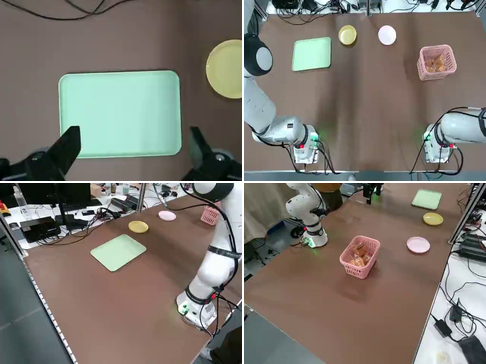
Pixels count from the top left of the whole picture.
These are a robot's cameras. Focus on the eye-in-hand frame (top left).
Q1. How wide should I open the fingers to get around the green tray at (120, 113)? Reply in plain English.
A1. 10.8in wide.

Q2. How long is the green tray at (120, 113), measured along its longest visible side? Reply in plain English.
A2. That's around 15.3in.

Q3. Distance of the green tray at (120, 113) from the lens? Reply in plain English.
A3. Approximately 23.3in.

